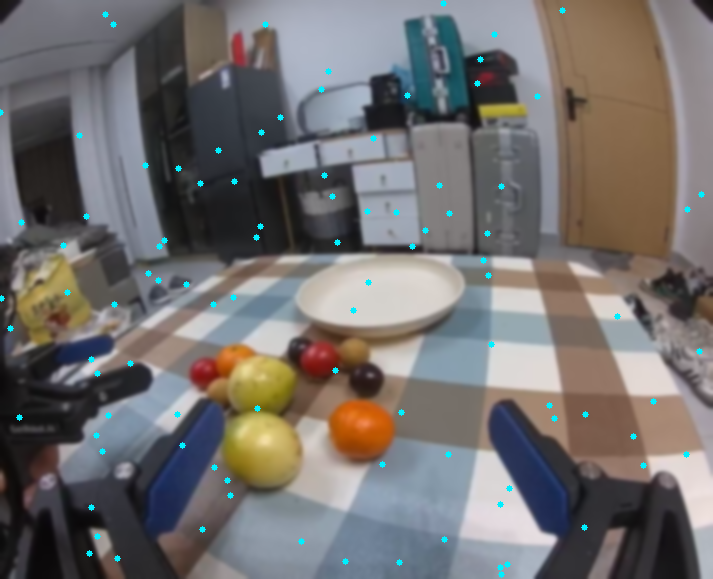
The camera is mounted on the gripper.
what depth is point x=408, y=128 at 184.3 cm
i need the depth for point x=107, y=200 308.4 cm
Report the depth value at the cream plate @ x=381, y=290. 46.7 cm
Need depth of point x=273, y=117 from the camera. 249.7 cm
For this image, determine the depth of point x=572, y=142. 181.3 cm
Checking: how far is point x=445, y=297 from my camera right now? 41.7 cm
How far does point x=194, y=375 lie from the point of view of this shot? 30.0 cm
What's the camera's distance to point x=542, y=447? 7.0 cm
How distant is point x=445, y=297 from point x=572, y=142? 234.2 cm
